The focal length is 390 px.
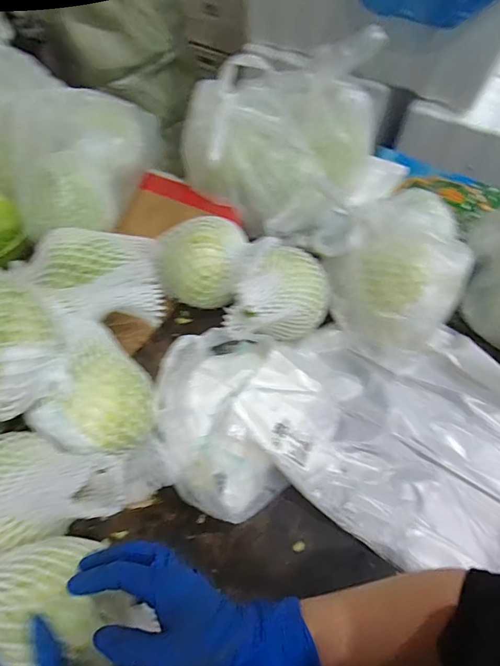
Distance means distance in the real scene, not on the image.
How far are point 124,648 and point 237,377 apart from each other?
0.352 metres

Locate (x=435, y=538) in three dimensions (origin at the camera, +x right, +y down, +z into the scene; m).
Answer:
(0.228, 0.253, 0.484)

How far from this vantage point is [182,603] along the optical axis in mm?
310

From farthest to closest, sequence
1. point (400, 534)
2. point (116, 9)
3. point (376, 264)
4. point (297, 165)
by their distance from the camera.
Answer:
point (116, 9)
point (297, 165)
point (376, 264)
point (400, 534)

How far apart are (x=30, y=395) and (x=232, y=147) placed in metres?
0.510

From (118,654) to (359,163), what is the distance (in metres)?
0.820

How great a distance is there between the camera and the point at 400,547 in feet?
1.550

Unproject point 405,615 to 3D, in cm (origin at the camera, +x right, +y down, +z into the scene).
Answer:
(12.1, 22.1, 30.8)

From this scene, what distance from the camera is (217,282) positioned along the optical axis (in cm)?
57.9

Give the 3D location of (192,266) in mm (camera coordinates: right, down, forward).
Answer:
(-84, -98, 580)

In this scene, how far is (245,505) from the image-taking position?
47.6cm

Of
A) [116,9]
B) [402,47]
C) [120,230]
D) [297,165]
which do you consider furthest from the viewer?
[116,9]

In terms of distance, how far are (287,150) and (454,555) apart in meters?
0.647

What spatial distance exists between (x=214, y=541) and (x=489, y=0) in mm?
1405

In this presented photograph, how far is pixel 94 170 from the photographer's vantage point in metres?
0.634

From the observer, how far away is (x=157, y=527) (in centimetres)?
47.3

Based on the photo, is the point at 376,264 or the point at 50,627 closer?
the point at 50,627

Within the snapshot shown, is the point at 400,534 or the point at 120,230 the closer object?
the point at 400,534

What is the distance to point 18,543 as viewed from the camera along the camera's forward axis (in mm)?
374

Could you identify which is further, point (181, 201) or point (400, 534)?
point (181, 201)

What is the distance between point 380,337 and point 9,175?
26.29 inches

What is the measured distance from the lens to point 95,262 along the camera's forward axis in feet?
1.892

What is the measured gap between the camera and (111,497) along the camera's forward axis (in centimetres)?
40.1
